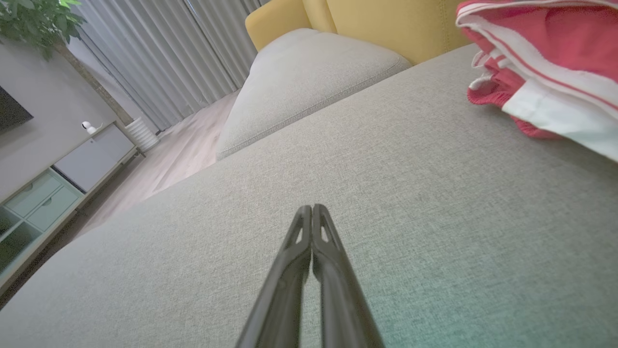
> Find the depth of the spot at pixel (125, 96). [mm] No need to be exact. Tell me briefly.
About 3272 mm.
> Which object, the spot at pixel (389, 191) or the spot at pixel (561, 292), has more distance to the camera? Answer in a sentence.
That would be the spot at pixel (389, 191).
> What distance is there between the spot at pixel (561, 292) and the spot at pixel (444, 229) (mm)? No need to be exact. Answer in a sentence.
It's about 61 mm.
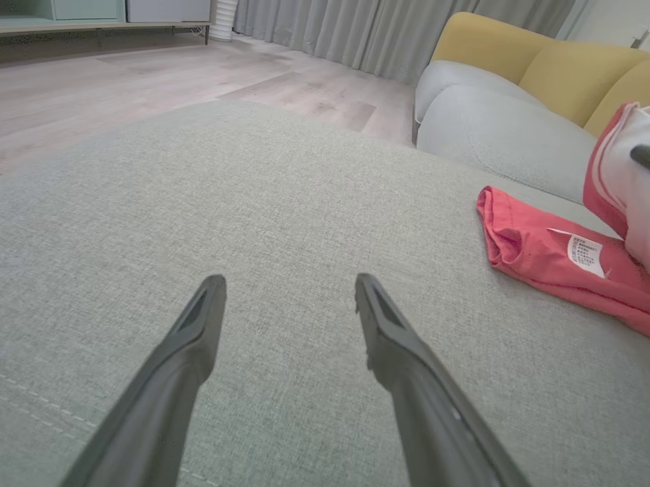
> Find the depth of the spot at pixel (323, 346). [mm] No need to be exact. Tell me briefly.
About 172 mm.
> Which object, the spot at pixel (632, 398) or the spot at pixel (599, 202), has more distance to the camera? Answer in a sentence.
That would be the spot at pixel (599, 202).
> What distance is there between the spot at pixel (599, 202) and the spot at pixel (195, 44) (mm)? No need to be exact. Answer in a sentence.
It's about 2999 mm.
